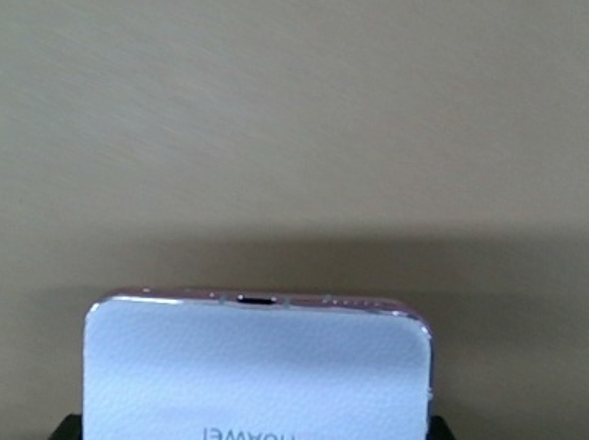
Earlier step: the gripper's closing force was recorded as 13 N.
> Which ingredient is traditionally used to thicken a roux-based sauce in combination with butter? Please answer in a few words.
Wheat flour
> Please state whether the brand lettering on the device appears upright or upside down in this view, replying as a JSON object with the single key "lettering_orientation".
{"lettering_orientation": "upside down"}
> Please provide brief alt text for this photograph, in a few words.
Pale Huawei phone against a plain brownish surface
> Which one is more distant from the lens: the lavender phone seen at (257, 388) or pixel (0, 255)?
pixel (0, 255)
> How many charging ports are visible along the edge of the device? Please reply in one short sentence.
There is one charging port visible.
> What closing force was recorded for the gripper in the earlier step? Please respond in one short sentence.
The recorded closing force was 13 N.
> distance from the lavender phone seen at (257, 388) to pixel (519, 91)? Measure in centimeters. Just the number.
10.2
